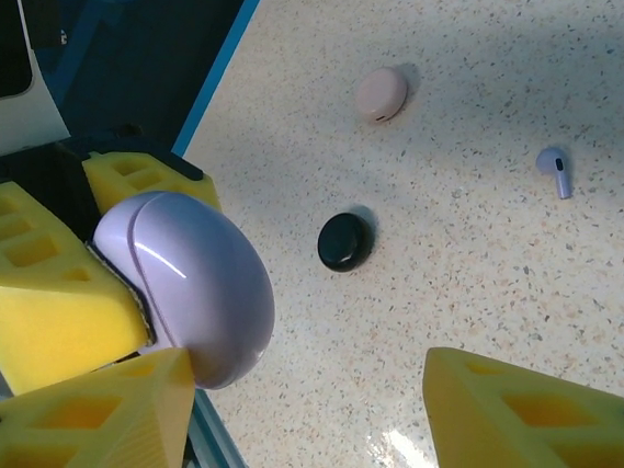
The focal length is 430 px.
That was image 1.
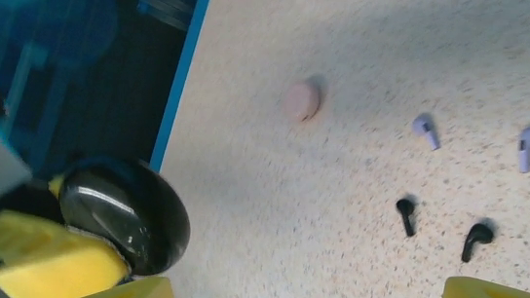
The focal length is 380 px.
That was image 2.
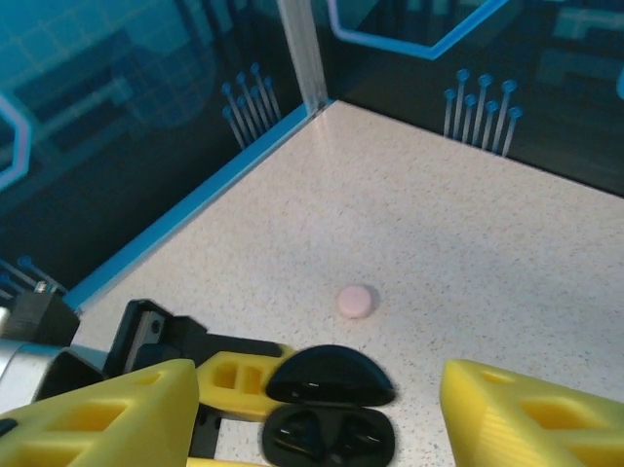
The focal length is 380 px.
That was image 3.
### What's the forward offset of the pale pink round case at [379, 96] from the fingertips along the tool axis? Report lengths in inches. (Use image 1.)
11.9 inches.

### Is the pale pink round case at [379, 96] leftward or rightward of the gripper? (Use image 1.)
Right.

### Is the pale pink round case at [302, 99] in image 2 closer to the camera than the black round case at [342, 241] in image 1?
No.

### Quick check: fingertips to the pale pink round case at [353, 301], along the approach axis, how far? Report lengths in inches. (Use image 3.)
14.0 inches.

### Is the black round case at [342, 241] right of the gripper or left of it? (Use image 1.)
Right.

